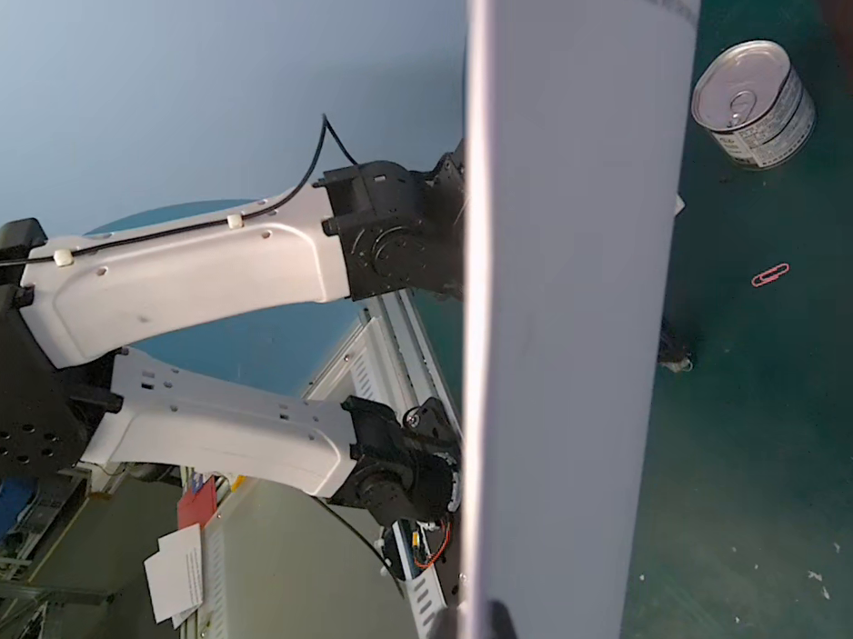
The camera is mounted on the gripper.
the tin can located at (x=751, y=97) width, estimated ... 10 centimetres
the tin can located at (x=751, y=97) distance from lens ... 48 centimetres
